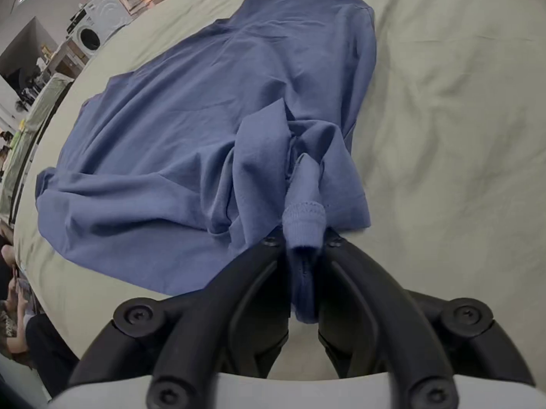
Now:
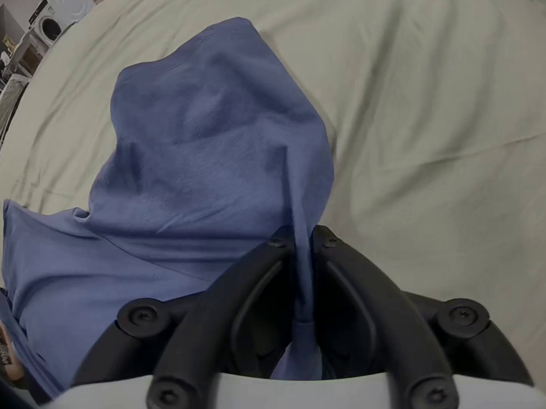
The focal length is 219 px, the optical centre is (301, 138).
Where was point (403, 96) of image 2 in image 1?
[402, 16]
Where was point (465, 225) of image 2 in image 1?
[449, 62]
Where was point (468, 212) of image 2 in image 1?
[449, 57]
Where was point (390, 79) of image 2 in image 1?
[394, 11]
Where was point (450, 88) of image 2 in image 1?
[431, 14]
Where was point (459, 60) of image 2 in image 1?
[437, 4]
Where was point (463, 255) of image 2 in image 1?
[452, 75]
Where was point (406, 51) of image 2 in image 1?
[403, 1]
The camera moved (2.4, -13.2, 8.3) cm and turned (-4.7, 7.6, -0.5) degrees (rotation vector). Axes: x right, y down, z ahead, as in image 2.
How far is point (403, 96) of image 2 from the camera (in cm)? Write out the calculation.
In image 1: (402, 16)
Lens distortion: too large to triangulate
Depth by eye ~ 13.4 cm
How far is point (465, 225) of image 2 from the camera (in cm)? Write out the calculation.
In image 1: (449, 62)
Lens distortion: too large to triangulate
Depth by eye ~ 9.4 cm
